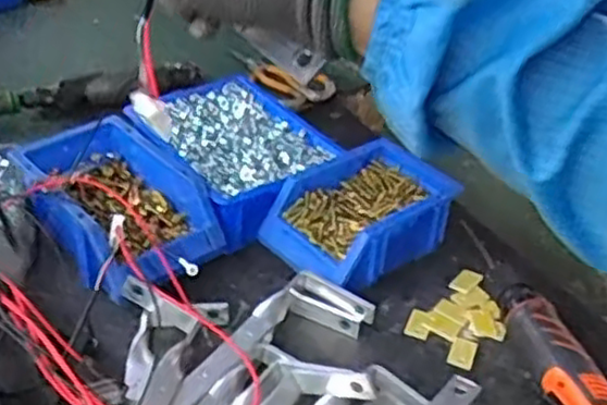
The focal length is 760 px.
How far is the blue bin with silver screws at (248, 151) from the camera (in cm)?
75.9
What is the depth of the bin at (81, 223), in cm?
67.3
